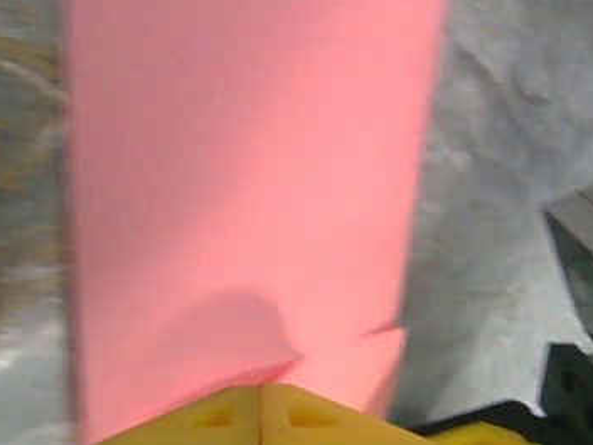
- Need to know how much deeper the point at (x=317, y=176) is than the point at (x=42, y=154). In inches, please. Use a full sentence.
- The depth gap between the point at (x=42, y=154) and the farther point at (x=317, y=176) is 2.1 in.
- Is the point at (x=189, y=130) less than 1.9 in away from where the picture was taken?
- No.
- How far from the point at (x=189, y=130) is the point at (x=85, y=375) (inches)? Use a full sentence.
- The direct distance between the point at (x=85, y=375) and the point at (x=189, y=130) works out to 1.8 in.
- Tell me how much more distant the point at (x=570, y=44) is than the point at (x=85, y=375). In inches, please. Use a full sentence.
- The depth gap between the point at (x=85, y=375) and the farther point at (x=570, y=44) is 5.6 in.
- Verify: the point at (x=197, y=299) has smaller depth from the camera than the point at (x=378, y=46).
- Yes.
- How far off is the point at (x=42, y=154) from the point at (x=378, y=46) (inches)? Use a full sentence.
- Between the point at (x=378, y=46) and the point at (x=42, y=154), the distance is 3.5 in.
